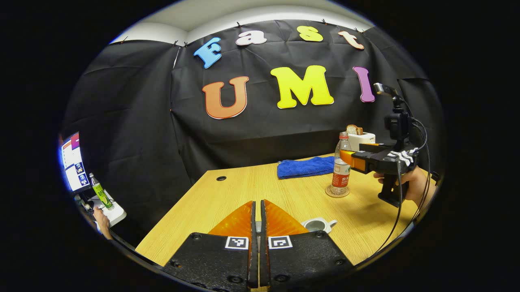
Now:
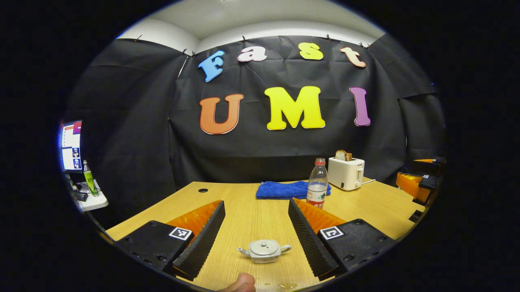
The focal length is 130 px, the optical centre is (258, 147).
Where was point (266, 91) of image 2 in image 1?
[272, 72]
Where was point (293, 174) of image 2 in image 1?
[308, 150]
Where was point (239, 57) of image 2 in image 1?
[237, 42]
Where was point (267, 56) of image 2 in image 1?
[267, 39]
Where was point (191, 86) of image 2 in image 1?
[190, 75]
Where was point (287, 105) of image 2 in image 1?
[295, 83]
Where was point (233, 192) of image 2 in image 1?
[253, 176]
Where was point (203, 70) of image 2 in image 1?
[200, 57]
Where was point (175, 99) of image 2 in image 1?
[175, 89]
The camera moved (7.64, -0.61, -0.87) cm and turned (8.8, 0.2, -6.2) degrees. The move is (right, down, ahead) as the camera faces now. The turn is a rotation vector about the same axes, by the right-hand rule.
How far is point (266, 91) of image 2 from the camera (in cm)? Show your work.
Same point in image 1: (272, 72)
Lens distortion: too large to triangulate
Estimated depth ≈ 72.0 cm
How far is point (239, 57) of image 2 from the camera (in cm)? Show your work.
Same point in image 1: (237, 42)
Lens distortion: too large to triangulate
Estimated depth ≈ 76.2 cm
